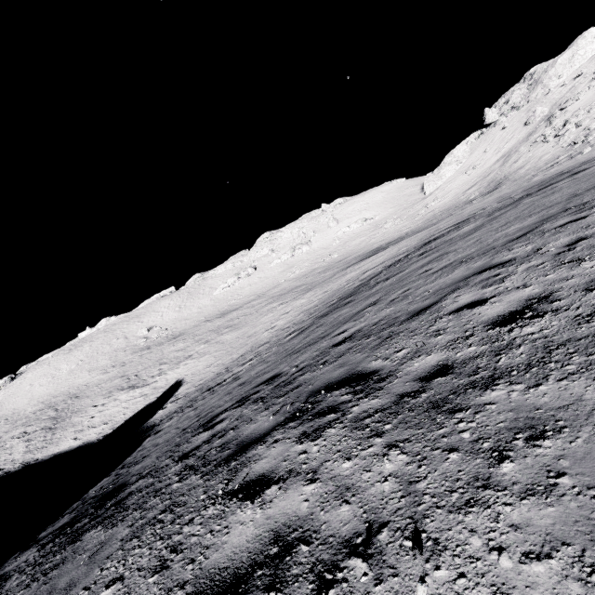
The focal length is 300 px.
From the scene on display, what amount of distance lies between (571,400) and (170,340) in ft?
193

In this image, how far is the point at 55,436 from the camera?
30859 mm

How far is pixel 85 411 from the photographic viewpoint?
34969 millimetres

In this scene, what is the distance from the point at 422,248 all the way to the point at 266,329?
56.7 ft

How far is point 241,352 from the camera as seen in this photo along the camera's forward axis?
27453 mm

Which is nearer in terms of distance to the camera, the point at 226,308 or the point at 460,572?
the point at 460,572

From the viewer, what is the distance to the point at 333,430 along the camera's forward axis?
328 cm

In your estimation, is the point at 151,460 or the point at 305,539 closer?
the point at 305,539

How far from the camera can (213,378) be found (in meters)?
23.8

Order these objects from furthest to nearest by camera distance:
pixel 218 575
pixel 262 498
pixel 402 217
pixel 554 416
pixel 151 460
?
pixel 402 217 > pixel 151 460 > pixel 262 498 > pixel 218 575 > pixel 554 416

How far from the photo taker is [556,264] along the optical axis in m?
4.66

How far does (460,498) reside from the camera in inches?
70.1

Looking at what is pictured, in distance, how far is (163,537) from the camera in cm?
303

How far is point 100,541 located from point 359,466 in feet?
12.5

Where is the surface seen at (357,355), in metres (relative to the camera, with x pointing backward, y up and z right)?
(-5.43, -1.06, 1.09)

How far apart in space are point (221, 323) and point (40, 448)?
82.5ft

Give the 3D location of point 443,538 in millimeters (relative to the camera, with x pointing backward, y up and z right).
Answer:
(-1614, -1309, 795)

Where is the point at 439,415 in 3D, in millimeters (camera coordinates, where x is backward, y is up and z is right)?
(-2648, -1047, 1262)

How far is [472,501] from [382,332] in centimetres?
441

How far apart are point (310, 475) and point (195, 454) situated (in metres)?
3.51

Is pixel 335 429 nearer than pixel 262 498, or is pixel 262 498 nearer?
pixel 262 498

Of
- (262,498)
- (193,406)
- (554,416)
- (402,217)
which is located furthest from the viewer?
(402,217)

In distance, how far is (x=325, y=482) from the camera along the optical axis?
8.32 feet
